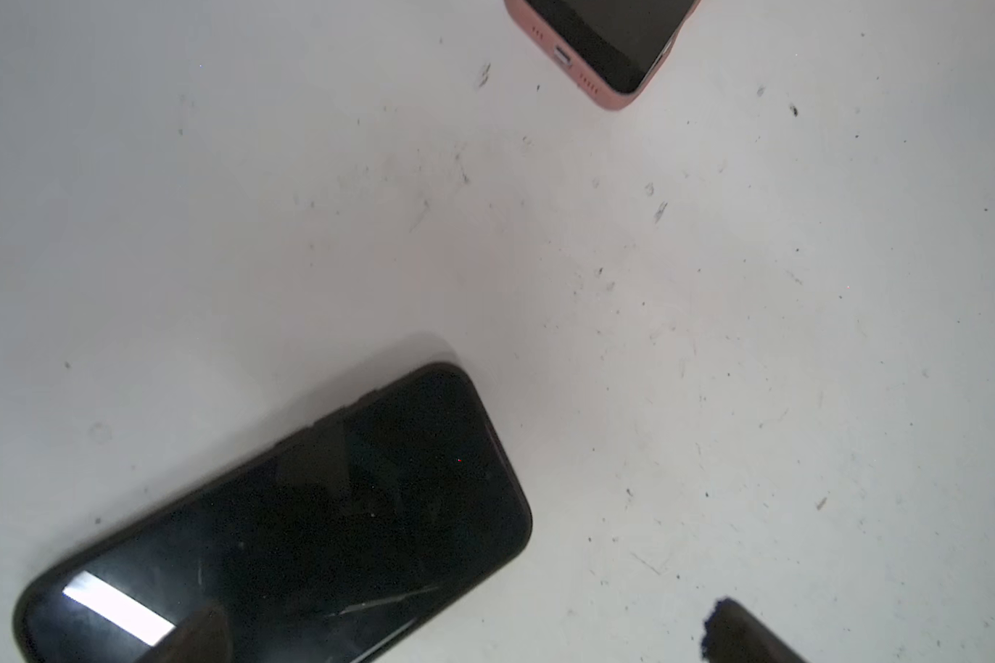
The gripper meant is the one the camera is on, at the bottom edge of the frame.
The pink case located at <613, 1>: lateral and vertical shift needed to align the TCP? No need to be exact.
70 mm right, 118 mm up

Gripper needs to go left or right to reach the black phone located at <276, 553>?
Left

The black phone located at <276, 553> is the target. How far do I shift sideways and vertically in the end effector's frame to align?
59 mm left, 39 mm down

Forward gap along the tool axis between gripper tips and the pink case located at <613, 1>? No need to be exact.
198 mm

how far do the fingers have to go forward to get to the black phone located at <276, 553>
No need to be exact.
52 mm

